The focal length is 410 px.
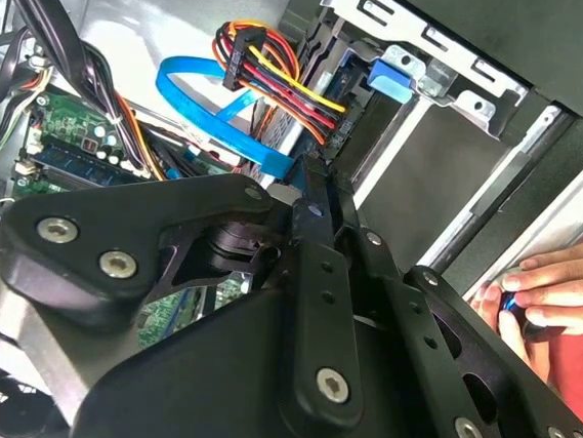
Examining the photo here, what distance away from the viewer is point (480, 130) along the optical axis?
20.3 cm

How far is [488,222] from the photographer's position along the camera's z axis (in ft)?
0.556

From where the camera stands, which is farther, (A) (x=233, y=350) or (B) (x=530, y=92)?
(B) (x=530, y=92)

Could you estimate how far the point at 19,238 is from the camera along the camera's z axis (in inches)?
2.55

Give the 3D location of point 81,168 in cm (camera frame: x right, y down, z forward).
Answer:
(-15.2, -3.6, 29.2)

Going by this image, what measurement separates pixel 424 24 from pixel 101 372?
0.133 meters

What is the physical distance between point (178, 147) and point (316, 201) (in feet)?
0.555

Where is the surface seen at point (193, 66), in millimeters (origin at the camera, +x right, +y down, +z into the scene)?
(-42, -65, 172)

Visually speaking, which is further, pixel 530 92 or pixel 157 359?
pixel 530 92

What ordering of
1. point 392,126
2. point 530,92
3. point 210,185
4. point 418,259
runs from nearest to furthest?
point 210,185 → point 530,92 → point 392,126 → point 418,259

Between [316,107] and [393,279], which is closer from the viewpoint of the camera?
[393,279]

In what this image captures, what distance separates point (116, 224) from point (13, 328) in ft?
0.081

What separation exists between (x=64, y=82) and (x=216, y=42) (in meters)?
0.182

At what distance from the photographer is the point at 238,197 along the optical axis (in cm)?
10.5

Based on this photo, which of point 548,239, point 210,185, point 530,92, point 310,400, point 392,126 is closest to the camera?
point 310,400

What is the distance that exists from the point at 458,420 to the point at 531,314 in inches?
14.75

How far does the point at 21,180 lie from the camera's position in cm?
31.6

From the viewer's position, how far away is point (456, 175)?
0.681 feet

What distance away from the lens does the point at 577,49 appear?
0.134 meters

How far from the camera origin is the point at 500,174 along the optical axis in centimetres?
16.5

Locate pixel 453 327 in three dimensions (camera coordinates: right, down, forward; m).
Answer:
(0.042, 0.028, 0.106)

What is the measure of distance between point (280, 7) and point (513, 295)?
13.38 inches

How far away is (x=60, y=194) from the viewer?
7.6 cm
